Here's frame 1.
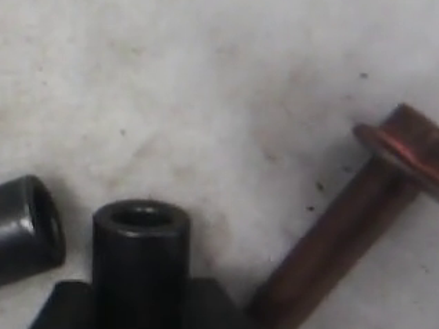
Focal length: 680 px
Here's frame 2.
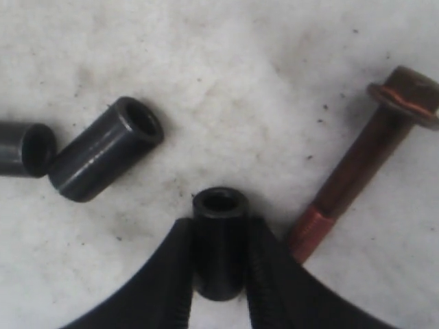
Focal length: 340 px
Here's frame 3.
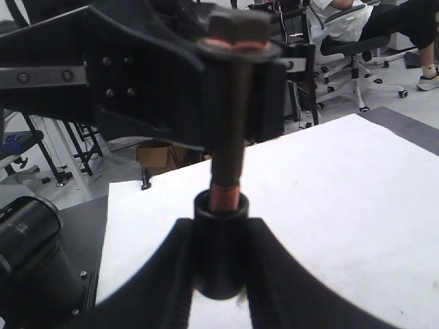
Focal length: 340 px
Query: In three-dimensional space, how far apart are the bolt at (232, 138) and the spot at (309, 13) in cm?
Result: ~243.7 centimeters
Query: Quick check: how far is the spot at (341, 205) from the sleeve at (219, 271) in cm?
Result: ~47.2 centimeters
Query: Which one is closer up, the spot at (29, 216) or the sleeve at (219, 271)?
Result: the sleeve at (219, 271)
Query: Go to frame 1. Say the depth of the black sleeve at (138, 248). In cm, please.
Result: ~11.3 centimeters
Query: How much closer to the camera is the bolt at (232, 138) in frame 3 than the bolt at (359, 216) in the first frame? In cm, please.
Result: 3.4 centimeters
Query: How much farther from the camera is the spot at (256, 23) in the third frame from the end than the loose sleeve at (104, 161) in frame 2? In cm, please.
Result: 2.4 centimeters
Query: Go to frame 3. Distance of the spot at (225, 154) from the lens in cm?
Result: ~9.0 centimeters
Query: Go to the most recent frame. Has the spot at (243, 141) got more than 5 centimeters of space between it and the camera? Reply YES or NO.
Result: YES
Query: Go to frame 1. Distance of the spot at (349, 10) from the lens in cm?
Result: ~12.4 centimeters
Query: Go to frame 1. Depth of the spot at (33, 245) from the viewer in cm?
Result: ~11.5 centimeters
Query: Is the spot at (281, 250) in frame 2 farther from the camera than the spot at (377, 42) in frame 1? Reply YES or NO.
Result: NO
